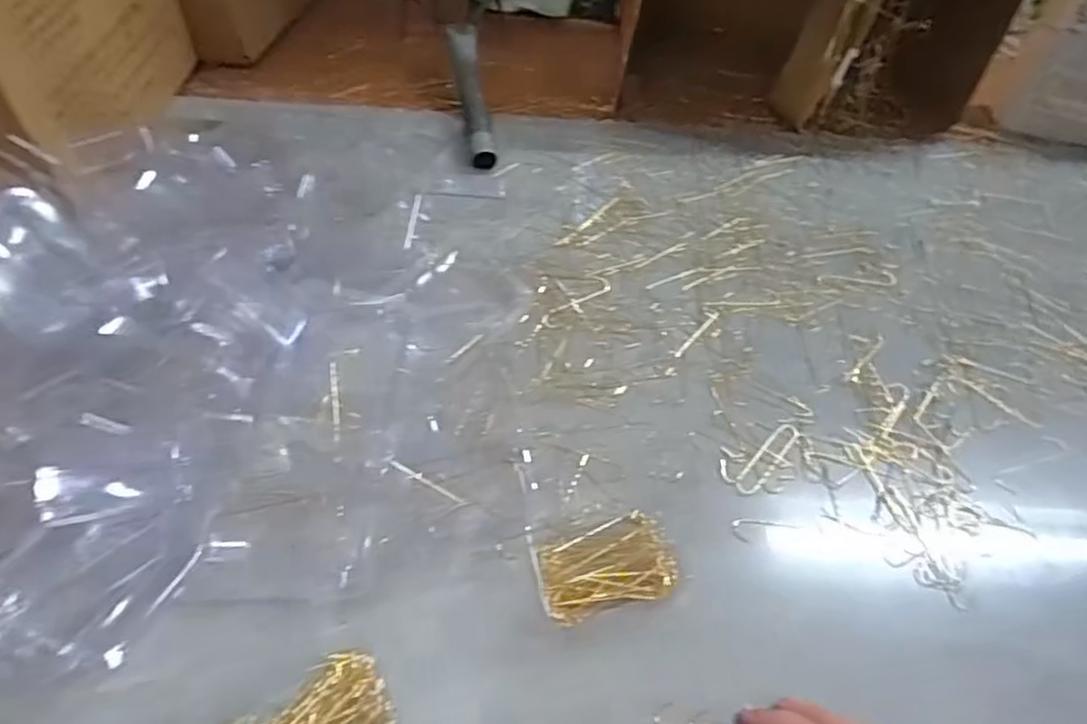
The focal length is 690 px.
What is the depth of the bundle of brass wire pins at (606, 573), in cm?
36.9
